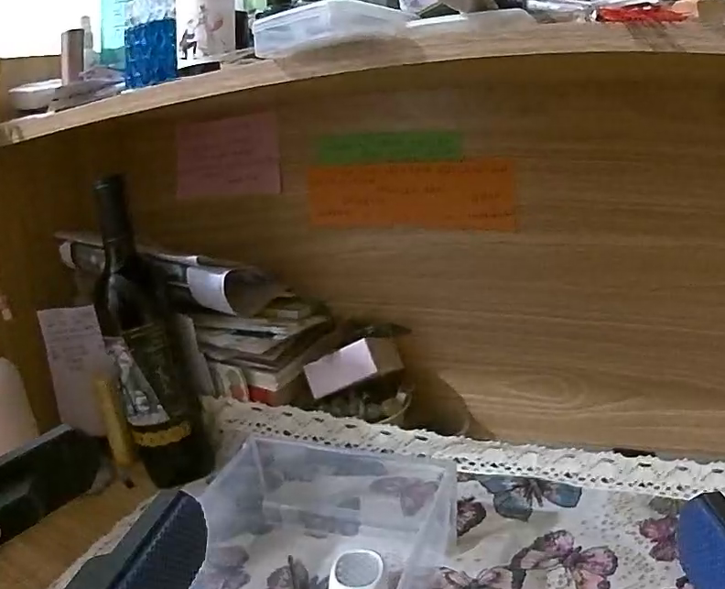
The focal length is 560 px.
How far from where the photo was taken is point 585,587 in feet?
1.064

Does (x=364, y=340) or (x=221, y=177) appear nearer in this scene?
(x=364, y=340)

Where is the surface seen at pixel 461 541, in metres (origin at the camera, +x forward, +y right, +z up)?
(0.391, 0.071, -0.185)

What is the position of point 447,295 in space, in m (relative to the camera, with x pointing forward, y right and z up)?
(0.531, 0.080, -0.001)

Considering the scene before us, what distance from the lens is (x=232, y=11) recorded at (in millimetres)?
352

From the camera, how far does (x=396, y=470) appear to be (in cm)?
38.5

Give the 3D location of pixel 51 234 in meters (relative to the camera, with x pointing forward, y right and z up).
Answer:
(0.549, -0.341, 0.070)

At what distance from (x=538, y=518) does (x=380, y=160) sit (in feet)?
1.130

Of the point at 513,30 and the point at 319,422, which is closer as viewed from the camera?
the point at 513,30

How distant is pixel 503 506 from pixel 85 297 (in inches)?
19.07

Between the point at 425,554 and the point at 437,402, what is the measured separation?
0.243 meters

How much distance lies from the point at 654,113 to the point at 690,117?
0.031 metres

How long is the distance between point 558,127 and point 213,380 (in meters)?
0.390

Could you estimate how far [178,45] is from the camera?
360mm

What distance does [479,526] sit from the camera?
0.406 m

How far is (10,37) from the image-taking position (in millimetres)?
717

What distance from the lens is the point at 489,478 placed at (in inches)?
17.26

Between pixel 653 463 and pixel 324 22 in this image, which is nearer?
pixel 324 22

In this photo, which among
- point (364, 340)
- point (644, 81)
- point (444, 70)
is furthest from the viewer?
point (364, 340)

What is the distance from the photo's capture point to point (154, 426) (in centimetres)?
48.2

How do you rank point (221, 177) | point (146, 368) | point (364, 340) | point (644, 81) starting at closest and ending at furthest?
point (644, 81) → point (146, 368) → point (364, 340) → point (221, 177)

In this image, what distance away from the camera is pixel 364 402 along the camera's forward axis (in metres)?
0.515

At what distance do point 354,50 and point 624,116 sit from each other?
0.846ft
